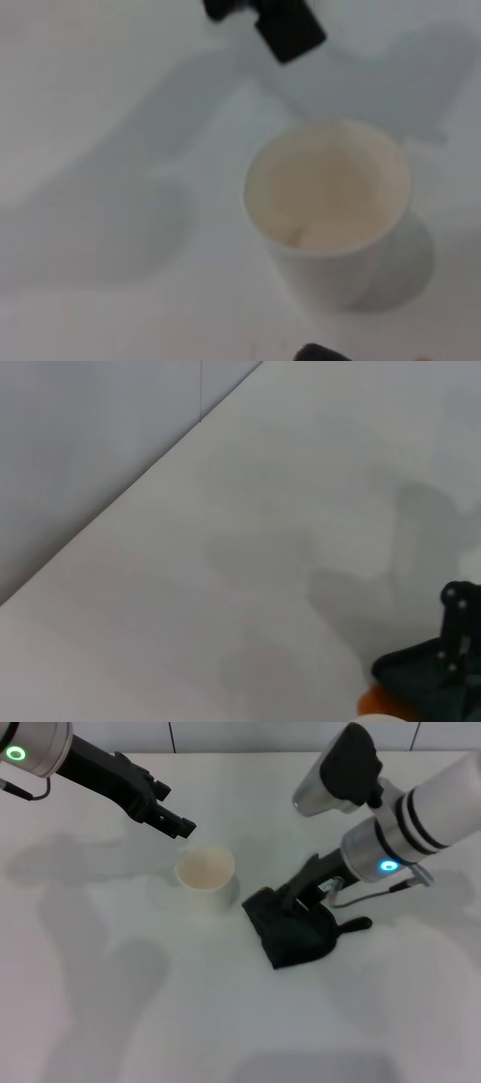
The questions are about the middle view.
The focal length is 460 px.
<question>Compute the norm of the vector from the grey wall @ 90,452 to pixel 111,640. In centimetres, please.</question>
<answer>roughly 16.4cm</answer>
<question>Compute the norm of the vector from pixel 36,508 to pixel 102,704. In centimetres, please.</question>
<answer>roughly 16.5cm</answer>
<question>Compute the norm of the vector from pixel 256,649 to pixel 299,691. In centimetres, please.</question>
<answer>roughly 4.6cm</answer>
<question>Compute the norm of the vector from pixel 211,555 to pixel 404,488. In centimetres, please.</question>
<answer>roughly 23.4cm</answer>
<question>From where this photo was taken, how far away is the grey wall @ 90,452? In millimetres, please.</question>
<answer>roughly 402mm</answer>
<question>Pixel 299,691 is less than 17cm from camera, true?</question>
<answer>no</answer>
